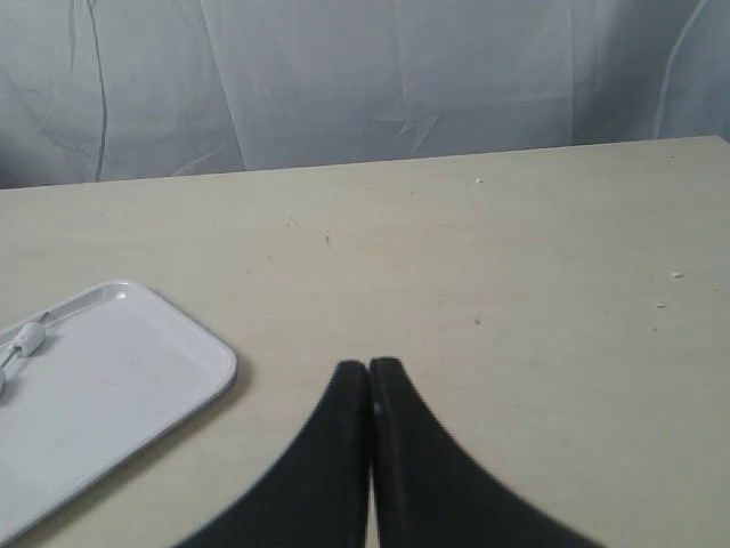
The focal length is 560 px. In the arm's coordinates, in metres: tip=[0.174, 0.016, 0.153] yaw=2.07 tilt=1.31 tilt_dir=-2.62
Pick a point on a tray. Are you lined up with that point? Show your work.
Tray: at (127, 389)
Going straight down, the gripper lands: below the image
Offset right in the image: about -0.173 m
Offset up in the image: about 0.180 m
Image right, in the arm's axes = (cos(yaw), sin(yaw)) = (cos(2.07), sin(2.07)) = (-0.479, 0.878)
Image up, in the arm's axes = (-sin(yaw), cos(yaw)) = (-0.878, -0.479)
Move = offset right * image right + offset up * image up = -0.173 * (-0.479, 0.878) + 0.180 * (-0.878, -0.479) = (-0.075, -0.238) m
Target = tip + move = (0.174, 0.016) + (-0.075, -0.238) = (0.099, -0.222) m
Length of the move = sqrt((-0.075)^2 + (-0.238)^2) = 0.250 m
Lined up (within 0.02 m)? 0.250 >= 0.02, so no
